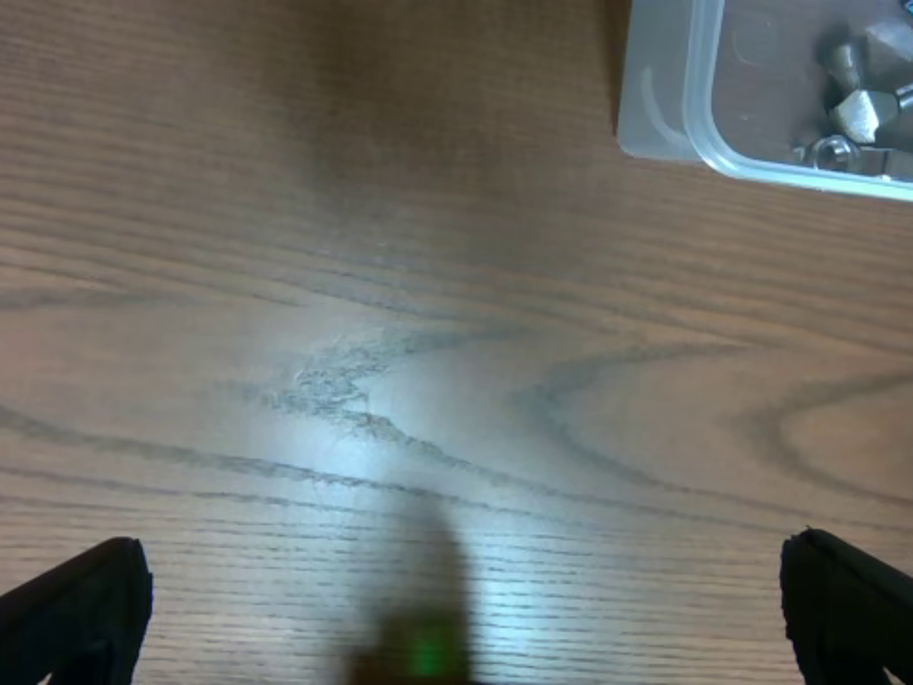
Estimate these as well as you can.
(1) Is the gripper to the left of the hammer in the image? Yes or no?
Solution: yes
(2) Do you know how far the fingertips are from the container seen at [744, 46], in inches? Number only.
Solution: 9.7
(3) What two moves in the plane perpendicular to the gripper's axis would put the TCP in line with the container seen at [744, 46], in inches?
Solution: right 4.2, up 2.8
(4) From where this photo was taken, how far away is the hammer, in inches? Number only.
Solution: 10.0
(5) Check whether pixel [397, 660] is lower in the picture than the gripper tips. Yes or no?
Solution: yes
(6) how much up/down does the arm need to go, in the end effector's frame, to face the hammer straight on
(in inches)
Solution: up 1.8
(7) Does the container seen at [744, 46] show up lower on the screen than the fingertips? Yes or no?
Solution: no
